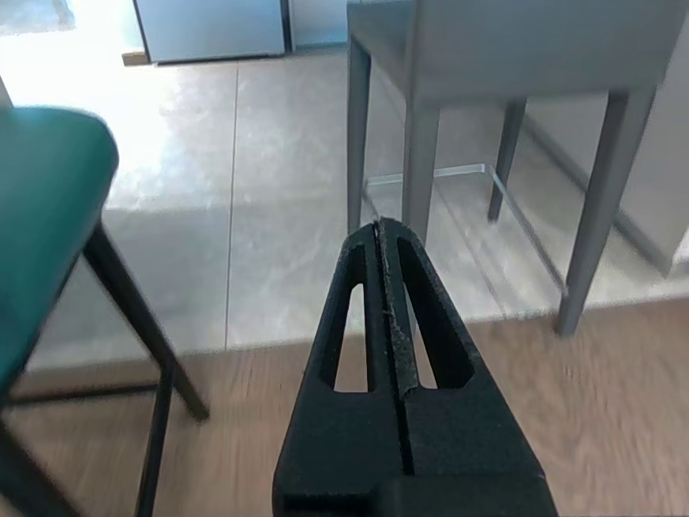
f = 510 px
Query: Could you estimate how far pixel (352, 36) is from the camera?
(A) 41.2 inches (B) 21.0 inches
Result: (A)
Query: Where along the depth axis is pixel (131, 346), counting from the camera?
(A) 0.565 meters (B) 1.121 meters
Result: (B)
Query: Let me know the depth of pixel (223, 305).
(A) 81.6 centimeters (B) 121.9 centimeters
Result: (B)
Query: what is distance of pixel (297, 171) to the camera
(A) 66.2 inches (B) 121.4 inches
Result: (A)
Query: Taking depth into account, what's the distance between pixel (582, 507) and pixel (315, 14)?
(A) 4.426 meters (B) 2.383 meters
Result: (B)
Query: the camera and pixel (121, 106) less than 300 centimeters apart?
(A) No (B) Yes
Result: (B)
